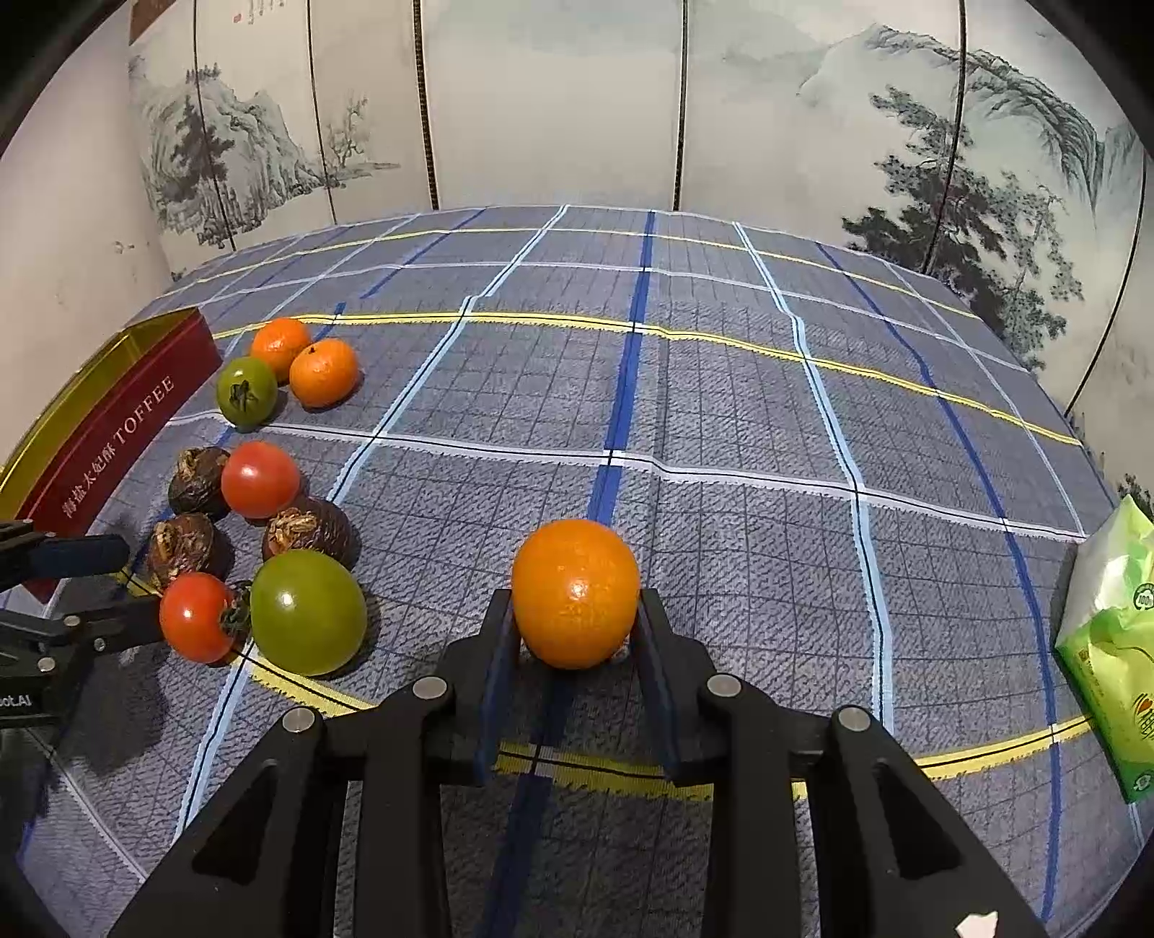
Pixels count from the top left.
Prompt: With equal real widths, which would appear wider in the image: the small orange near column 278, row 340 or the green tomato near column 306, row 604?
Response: the green tomato

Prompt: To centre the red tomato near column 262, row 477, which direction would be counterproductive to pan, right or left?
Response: right

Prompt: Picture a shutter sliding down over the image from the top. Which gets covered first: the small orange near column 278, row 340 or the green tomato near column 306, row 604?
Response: the small orange

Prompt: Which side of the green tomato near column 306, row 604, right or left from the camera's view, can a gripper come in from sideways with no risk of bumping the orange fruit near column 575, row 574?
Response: left

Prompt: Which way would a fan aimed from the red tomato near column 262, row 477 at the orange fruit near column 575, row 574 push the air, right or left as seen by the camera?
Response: right

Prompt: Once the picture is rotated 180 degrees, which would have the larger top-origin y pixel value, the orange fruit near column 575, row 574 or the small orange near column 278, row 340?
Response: the small orange

